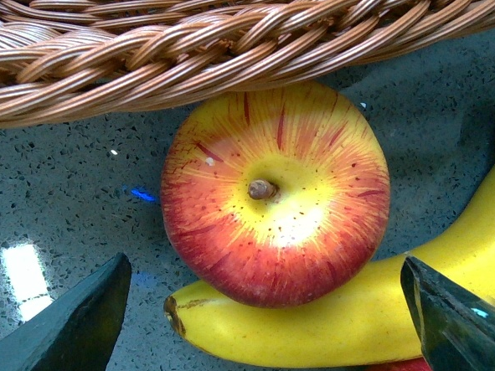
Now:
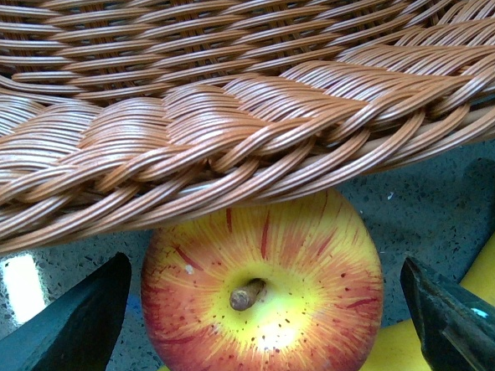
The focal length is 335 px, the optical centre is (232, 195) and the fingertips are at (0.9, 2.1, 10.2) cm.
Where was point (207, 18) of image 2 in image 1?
out of view
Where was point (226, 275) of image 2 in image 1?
[244, 166]
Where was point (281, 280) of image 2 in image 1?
[295, 174]
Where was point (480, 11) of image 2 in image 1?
out of view
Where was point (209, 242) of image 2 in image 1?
[229, 135]
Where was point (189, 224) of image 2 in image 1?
[209, 120]
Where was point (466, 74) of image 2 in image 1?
out of view
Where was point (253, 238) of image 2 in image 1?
[269, 129]
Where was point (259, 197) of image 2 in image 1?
[274, 75]
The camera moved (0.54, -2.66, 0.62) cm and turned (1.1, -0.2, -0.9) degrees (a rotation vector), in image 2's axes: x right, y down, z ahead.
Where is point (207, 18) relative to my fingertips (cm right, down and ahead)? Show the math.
In image 1: out of view, so can't triangulate
Depth by eye ≈ 12.2 cm
Right of the camera = (x − centre x) × depth / focal length = (207 − 232) × 12.2 / 335 = -0.9 cm
Down from the camera = (y − centre y) × depth / focal length = (18 − 195) × 12.2 / 335 = -6.4 cm
Offset = (right, down, depth) − fingertips = (-0.9, -6.4, 12.2) − (0.9, 2.1, 10.2) = (-1.8, -8.5, 2.0) cm
Between the fingers? no
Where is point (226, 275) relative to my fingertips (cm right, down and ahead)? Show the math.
In image 1: (244, 166)
Lens distortion: small
Corrected for the turn = (244, 166) rotated by (-1.1, 0.2, 0.9) degrees = (246, 173)
Shift in y = 173 − 275 = -102 px
Pixels from centre = 173 − 195 = -22 px
Depth = (focal length × move down − pixels from centre × move ahead) / shift = (335 × (-2.66) − (-22) × 0.62) / (-102) = (-891.1 − (-13.64)) / (-102) = -877.46 / (-102) = 8.6 cm
Right of the camera = (x − centre x) × depth / focal length = (226 − 232) × 8.6 / 335 = -0.2 cm
Down from the camera = (y − centre y) × depth / focal length = (275 − 195) × 8.6 / 335 = 2.1 cm
Offset = (right, down, depth) − fingertips = (-0.2, 2.1, 8.6) − (0.9, 2.1, 10.2) = (-1.1, 0.0, -1.6) cm
Between the fingers? yes
